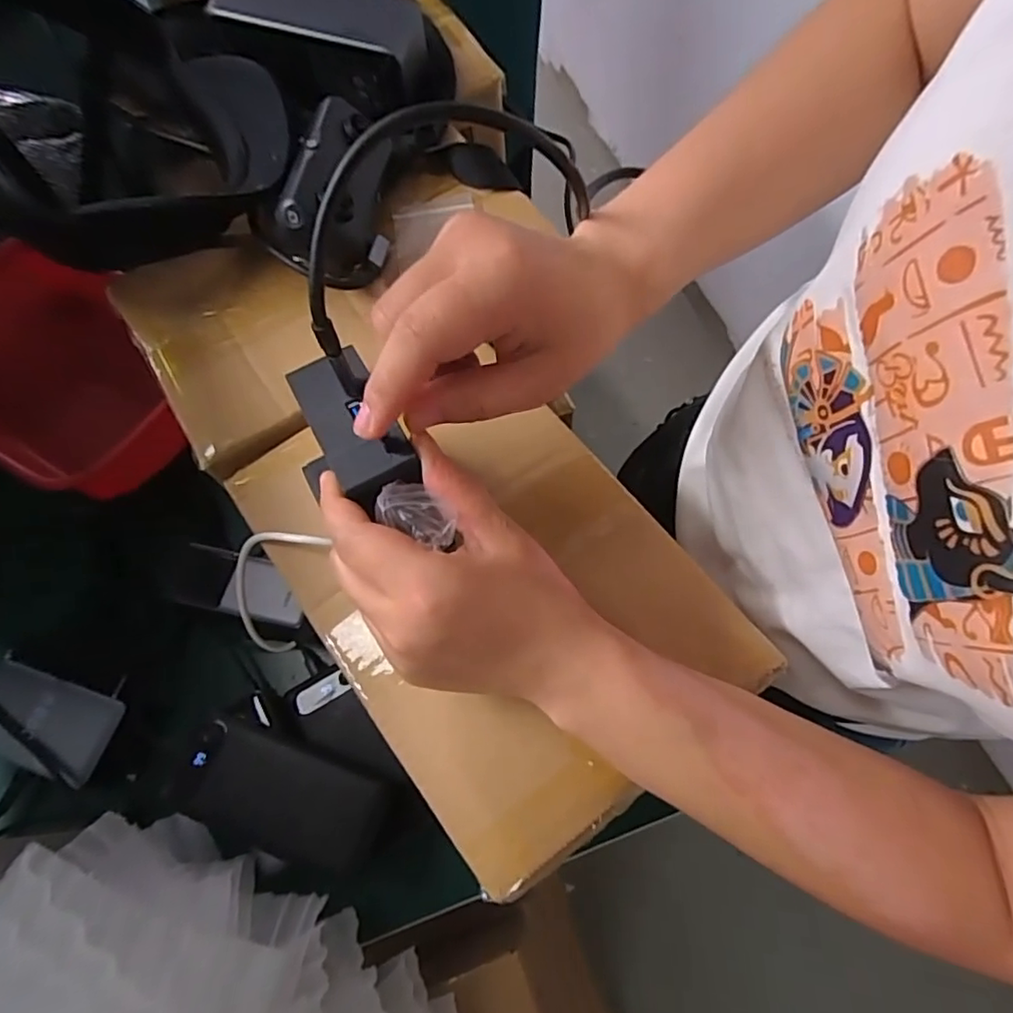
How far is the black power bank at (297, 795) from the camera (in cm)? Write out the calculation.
Edge pixels: (190, 758), (376, 843)
Actual span: about 14.7 cm
Span in pixels = sqrt((376 - 190)^2 + (843 - 758)^2) = 205 px
Focal length: about 580 px
Depth = focal length * actual span / span in pixels = 580 * 14.7 / 205 = 41.6 cm
